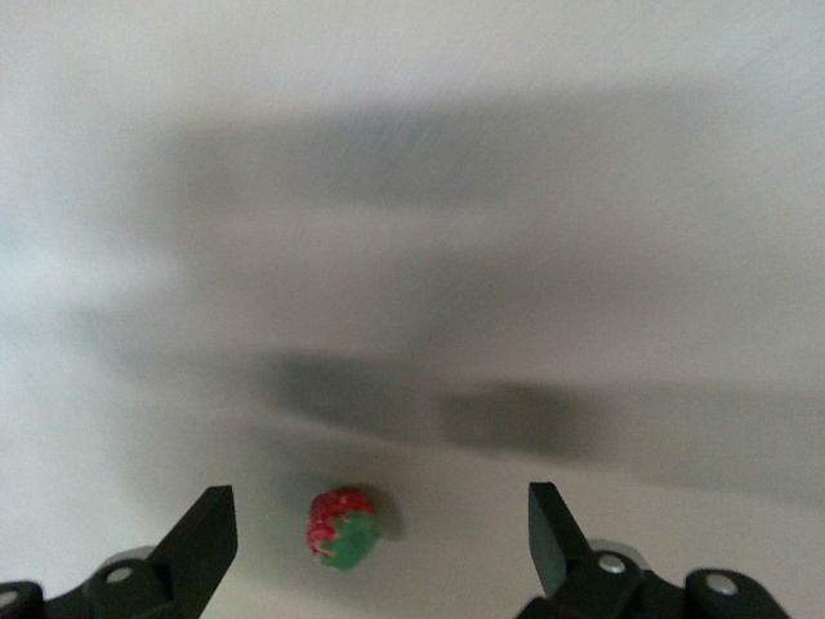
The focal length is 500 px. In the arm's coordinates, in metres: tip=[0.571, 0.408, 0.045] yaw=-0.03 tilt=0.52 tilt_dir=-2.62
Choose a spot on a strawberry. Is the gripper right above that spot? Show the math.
Strawberry: pixel (342, 534)
Where the gripper would land: (434, 424)
Offset right in the image ≈ -0.033 m
Offset up in the image ≈ -0.050 m
Image right, in the arm's axes = (cos(yaw), sin(yaw)) = (cos(-0.03), sin(-0.03)) = (1.000, -0.030)
Image up, in the arm's axes = (-sin(yaw), cos(yaw)) = (0.030, 1.000)
Move = offset right * image right + offset up * image up = -0.033 * (1.000, -0.030) + (-0.050) * (0.030, 1.000) = (-0.035, -0.049) m
Goal = tip + move = (0.571, 0.408) + (-0.035, -0.049) = (0.536, 0.359) m
Length of the move = sqrt((-0.035)^2 + (-0.049)^2) = 0.060 m
Lined up (within 0.02 m)? 0.060 >= 0.02, so no
